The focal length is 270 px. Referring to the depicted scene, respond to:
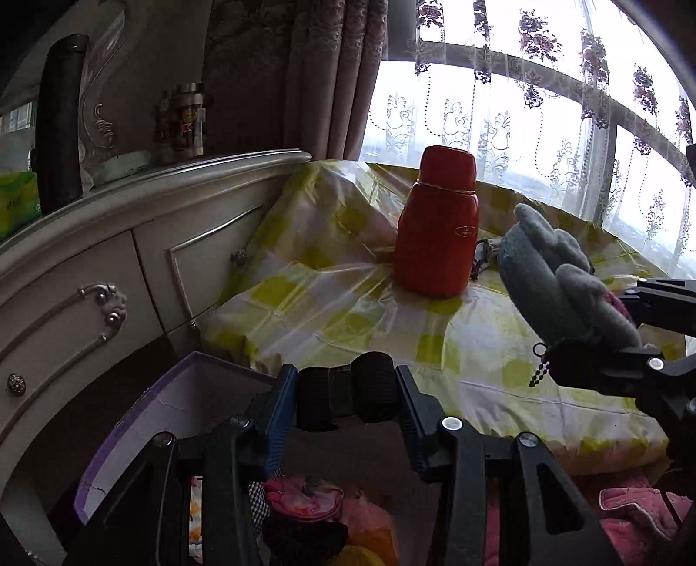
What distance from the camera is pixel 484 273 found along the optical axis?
1.605ft

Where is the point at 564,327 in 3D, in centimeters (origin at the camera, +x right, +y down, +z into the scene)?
(8.6, 1.1, 7.7)

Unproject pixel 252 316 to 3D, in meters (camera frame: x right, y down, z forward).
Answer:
(-0.103, 0.019, 0.292)

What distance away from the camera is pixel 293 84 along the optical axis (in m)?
0.42

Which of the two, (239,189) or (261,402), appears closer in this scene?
(261,402)

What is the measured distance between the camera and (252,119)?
0.52 meters

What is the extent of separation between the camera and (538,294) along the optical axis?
0.09m

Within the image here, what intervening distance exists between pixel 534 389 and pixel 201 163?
0.47 metres

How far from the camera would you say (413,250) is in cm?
38.7

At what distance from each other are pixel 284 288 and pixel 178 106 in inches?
16.61

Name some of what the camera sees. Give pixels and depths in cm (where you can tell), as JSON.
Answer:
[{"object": "black rolled band", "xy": [344, 399]}, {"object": "purple box", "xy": [131, 418], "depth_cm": 18.4}, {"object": "pink pouch", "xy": [305, 496], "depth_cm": 19.9}, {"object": "pig", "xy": [561, 283], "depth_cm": 8.2}]

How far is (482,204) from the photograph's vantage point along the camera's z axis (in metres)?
0.59

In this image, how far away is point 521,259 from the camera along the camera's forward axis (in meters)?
0.10

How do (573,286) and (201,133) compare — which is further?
(201,133)

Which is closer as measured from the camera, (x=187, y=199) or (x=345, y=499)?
(x=345, y=499)

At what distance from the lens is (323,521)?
177mm

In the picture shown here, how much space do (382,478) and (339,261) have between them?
0.33 metres

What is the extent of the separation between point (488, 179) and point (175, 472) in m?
0.83
